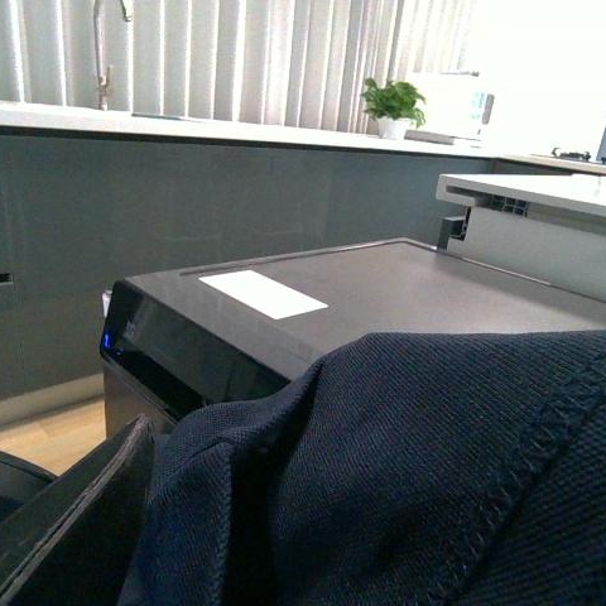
(1) How much more forward travel do the fingers need to be level with the white label near 261,294? Answer in a sentence.
Solution: That'd be 38.0 centimetres.
(2) Is the white label near 261,294 left or right of the gripper, and by how much? Tell me briefly.
Solution: Around 5.6 centimetres left.
(3) right of the claw: the clothes near 447,479?
Solution: Yes.
(4) So how far away from us is the clothes near 447,479 in this picture? Answer in a sentence.
Solution: I'd estimate 6.9 centimetres.
